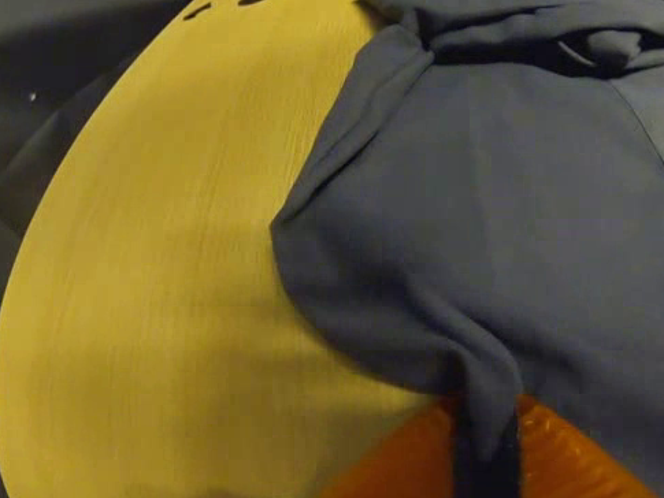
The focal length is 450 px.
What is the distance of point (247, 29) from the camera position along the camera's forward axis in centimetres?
40.9

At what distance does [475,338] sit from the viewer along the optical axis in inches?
5.62

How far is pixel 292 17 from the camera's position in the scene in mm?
396

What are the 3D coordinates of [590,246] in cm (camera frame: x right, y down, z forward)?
(10.2, 0.0, 15.2)

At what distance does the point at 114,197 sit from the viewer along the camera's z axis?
0.28 metres

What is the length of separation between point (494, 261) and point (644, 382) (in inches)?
3.06

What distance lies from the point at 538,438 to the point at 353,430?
6.7 cm

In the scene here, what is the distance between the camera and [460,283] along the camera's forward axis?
15.8cm

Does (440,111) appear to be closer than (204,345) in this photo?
No

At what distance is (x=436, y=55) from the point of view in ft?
0.83

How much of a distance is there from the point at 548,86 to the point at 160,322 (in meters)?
0.25

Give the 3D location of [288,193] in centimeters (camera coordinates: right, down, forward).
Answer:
(-2.4, -3.2, 23.0)

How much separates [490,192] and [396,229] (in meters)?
0.05

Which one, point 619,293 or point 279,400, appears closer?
point 619,293

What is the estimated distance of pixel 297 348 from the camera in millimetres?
174

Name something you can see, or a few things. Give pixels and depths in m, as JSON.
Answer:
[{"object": "dark grey button-up shirt", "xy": [603, 194], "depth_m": 0.163}, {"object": "yellow wooden table", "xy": [163, 290], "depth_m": 0.218}]

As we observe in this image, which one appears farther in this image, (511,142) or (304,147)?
(304,147)

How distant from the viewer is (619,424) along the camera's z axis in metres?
0.11
